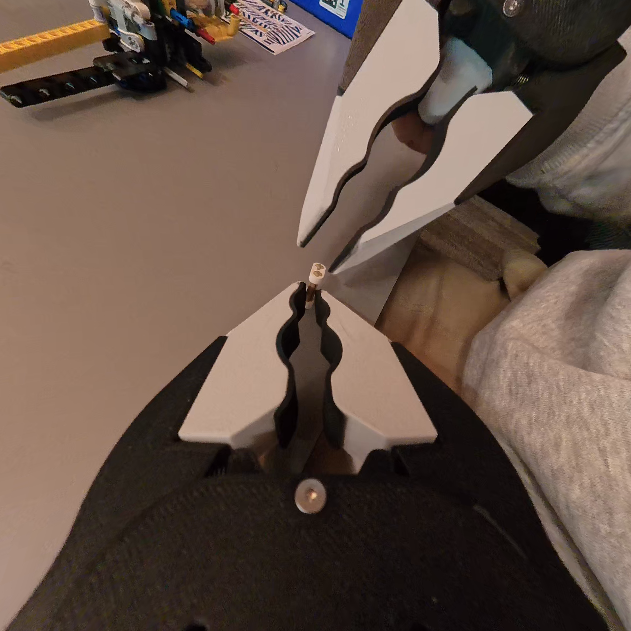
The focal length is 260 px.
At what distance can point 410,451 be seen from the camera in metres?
0.06

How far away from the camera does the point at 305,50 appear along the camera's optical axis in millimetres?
320

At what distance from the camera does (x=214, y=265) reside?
160 mm

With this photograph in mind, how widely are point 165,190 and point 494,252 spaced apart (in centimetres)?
29.4

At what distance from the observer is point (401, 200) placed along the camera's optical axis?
11.9 centimetres

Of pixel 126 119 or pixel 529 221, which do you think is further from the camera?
pixel 529 221

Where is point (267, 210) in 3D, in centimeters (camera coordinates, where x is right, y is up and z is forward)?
(-3.5, 7.6, 19.2)

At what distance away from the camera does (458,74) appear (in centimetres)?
11.9

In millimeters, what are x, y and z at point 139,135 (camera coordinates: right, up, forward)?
(-125, 127, 187)

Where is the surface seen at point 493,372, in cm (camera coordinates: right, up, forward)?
(9.9, -3.1, 14.7)

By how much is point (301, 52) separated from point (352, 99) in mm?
307

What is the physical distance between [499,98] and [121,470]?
0.563ft

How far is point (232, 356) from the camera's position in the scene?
0.288ft

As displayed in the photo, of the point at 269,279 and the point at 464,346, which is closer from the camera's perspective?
the point at 269,279

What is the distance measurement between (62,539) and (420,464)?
128 millimetres

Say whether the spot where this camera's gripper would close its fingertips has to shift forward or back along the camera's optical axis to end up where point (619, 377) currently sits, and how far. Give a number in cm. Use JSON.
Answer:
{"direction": "back", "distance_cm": 4.0}

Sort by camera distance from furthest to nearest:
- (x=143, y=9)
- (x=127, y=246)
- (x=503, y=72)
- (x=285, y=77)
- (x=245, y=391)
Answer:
1. (x=285, y=77)
2. (x=143, y=9)
3. (x=127, y=246)
4. (x=503, y=72)
5. (x=245, y=391)

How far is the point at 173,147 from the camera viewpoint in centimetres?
19.2

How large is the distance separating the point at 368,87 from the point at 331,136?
0.073ft

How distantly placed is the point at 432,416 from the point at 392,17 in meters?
0.14

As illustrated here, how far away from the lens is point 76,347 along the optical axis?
12.1 cm

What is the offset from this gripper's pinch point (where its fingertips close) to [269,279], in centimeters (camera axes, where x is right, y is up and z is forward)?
(-2.9, 0.9, 1.5)

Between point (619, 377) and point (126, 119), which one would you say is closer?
point (619, 377)

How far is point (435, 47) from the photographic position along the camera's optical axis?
0.332ft

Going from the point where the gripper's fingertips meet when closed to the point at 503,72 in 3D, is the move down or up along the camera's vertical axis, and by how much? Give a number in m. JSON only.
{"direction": "up", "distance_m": 0.081}

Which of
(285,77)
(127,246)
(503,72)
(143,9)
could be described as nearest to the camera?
(503,72)

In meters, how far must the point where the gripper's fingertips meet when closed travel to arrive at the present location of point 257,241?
0.06
